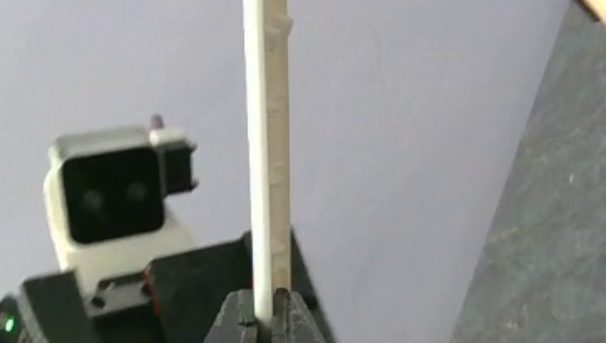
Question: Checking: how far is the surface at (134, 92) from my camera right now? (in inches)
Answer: 32.3 inches

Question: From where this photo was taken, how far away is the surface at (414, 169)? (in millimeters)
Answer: 863 millimeters

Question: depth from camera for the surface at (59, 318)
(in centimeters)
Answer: 24.8 centimeters

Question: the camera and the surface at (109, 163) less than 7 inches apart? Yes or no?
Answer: no

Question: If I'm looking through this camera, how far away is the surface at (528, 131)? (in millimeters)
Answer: 834 millimeters

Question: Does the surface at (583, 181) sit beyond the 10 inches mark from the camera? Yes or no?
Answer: yes

